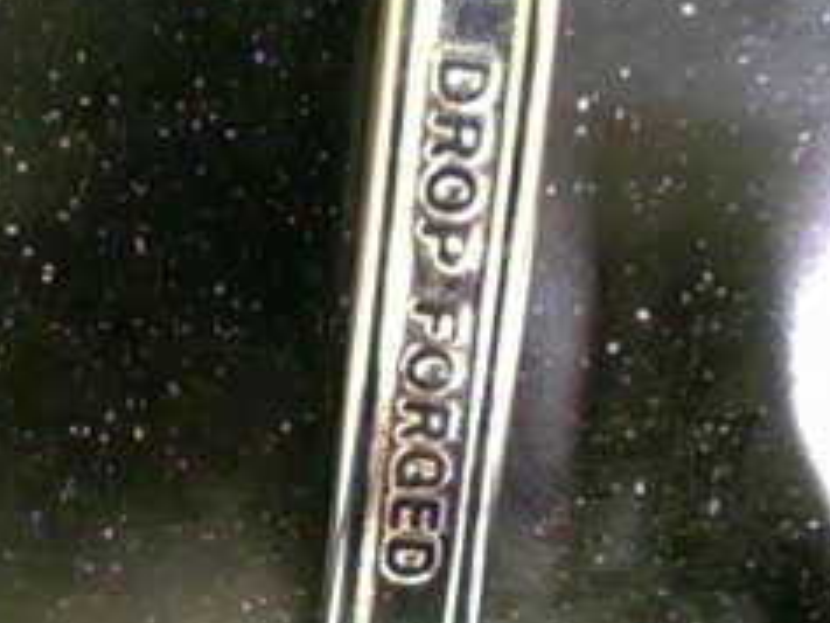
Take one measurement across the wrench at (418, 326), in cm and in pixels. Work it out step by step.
Real size ≈ 1.3 cm
Edges: (355, 319), (519, 337)
Apparent size = √((519 - 355)² + (337 - 319)²) = 165 px
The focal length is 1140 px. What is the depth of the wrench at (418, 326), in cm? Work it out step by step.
Depth = focal length · real size / apparent size = 1140 · 1.3 / 165 = 9.0 cm
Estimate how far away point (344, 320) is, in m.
0.086
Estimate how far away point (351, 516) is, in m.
0.090
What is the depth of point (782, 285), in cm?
8.5
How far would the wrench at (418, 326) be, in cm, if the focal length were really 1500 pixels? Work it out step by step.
Depth = focal length · real size / apparent size = 1500 · 1.3 / 165 = 11.8 cm
